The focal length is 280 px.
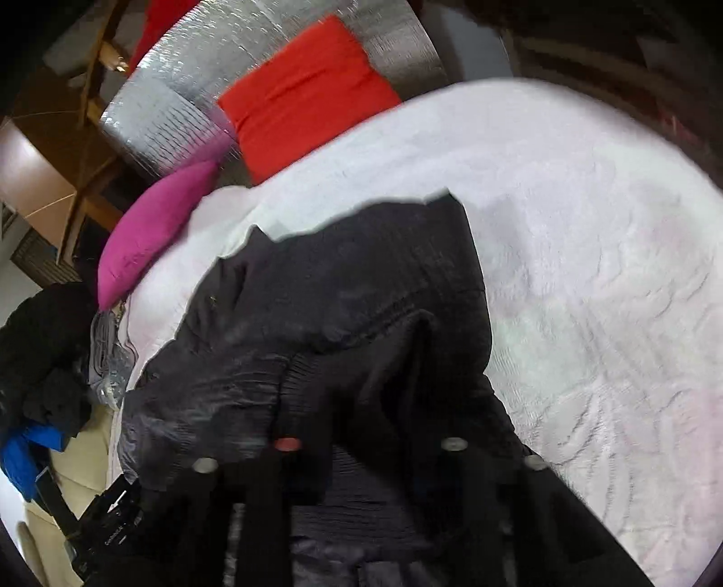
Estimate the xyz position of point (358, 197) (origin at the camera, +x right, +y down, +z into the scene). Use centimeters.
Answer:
(-0.9, -13.2, 28.4)

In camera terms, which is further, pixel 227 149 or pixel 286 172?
pixel 227 149

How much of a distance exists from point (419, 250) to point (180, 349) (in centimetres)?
33.0

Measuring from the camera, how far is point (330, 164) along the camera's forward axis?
38.1 centimetres

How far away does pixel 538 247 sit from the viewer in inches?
6.09

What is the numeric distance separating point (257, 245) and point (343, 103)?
0.414m

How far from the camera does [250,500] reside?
0.171 feet

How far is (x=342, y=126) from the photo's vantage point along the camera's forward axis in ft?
1.586

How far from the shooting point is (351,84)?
0.448 m

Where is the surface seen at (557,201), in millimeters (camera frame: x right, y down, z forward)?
(145, -88, 160)

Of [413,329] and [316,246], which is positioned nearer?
[413,329]

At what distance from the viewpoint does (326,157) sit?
0.409 metres

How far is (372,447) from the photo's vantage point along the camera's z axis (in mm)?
106

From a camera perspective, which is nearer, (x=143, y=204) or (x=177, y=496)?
(x=177, y=496)

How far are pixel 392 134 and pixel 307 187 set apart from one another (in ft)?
0.492

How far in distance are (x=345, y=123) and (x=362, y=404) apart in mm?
579

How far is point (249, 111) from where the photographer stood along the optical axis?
0.523 m

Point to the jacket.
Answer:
[339, 280]
